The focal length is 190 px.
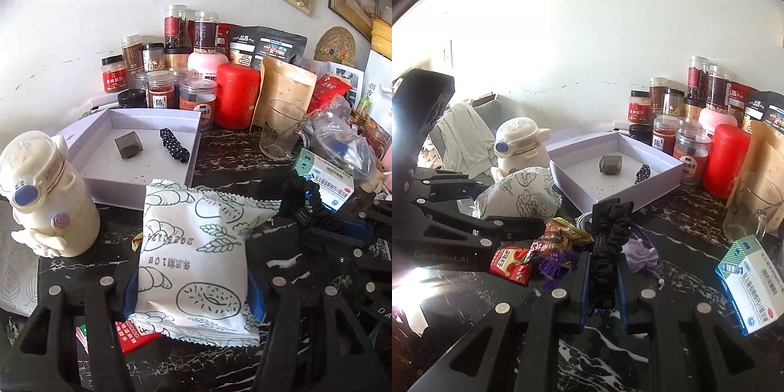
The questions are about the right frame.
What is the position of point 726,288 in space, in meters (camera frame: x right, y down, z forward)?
(0.192, 0.128, 0.181)

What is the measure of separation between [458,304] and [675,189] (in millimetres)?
472

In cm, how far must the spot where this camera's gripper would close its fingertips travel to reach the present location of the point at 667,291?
14.6

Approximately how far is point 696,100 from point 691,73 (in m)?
0.09

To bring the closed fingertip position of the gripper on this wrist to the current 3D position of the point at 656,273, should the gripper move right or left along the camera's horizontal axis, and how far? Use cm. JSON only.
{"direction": "right", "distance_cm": 8.4}

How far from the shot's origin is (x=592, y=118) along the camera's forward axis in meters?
0.72

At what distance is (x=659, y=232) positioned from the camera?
0.29 m

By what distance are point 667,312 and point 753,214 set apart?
24.8 cm

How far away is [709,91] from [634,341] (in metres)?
0.52

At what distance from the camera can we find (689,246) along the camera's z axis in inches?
10.18

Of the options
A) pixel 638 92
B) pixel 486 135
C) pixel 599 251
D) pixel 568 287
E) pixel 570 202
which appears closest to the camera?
pixel 568 287

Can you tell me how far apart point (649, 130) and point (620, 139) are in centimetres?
8.7

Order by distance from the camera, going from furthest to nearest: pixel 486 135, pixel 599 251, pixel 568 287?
pixel 486 135, pixel 599 251, pixel 568 287

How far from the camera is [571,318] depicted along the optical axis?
0.06 meters

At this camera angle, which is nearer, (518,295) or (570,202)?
(518,295)

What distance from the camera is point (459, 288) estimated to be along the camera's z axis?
0.22 meters

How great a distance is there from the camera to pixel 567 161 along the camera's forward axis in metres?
0.47

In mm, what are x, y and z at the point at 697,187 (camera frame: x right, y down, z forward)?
(254, -24, 382)

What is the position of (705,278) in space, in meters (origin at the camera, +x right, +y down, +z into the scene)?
(0.168, 0.117, 0.209)

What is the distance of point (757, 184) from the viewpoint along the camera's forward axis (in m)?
0.23

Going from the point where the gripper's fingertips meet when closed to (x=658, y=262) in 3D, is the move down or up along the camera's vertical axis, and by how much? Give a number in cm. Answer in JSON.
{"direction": "down", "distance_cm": 5.2}

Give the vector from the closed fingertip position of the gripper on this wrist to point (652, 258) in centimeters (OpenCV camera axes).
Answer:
(7.4, 3.7, 9.8)

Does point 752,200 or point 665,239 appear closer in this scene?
point 752,200

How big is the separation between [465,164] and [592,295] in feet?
3.17

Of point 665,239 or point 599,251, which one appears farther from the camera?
point 665,239

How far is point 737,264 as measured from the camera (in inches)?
6.50

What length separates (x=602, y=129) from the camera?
2.384ft
